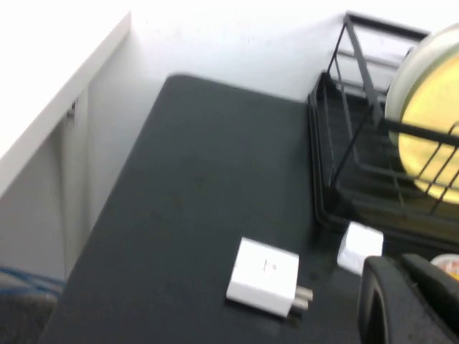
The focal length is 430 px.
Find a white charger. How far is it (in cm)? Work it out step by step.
Position in the image: (265, 276)
Opposite edges: (233, 267), (312, 292)
Apparent span = √((312 - 233)² + (292 - 267)²) = 83 px
Actual span ≈ 7.4 cm
Depth = focal length × actual span / apparent span = 430 × 7.4 / 83 = 38.3 cm
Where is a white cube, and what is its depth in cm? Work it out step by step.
Position in the image: (360, 247)
Opposite edges: (351, 271), (370, 228)
Apparent span = √((370 - 351)² + (271 - 228)²) = 47 px
Actual span ≈ 4.9 cm
Depth = focal length × actual span / apparent span = 430 × 4.9 / 47 = 44.8 cm
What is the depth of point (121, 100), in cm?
75.7
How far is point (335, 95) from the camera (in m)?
0.701
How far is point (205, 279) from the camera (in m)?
0.375
